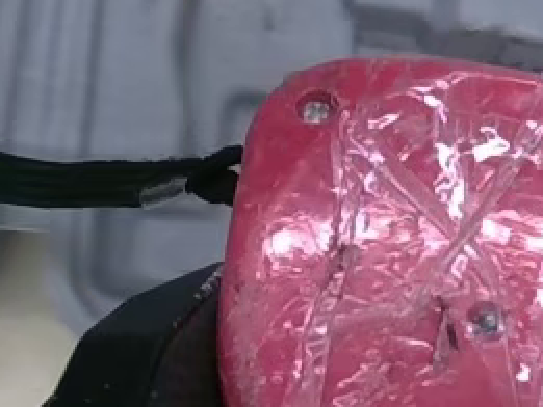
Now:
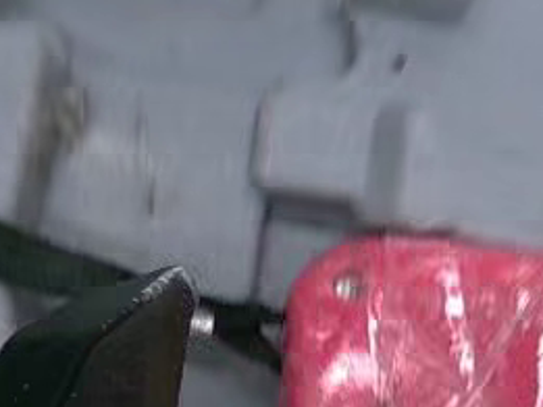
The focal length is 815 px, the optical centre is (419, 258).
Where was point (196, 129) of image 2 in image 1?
out of view
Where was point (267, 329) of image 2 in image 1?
moved
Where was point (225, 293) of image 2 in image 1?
hidden
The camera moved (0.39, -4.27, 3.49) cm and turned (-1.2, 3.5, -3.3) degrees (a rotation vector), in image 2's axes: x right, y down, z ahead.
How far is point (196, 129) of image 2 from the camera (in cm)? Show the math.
Match in image 1: out of view, so can't triangulate
Depth ≈ 12.0 cm
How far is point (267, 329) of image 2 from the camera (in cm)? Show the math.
Match in image 1: it moved, so can't triangulate
Depth ≈ 11.5 cm
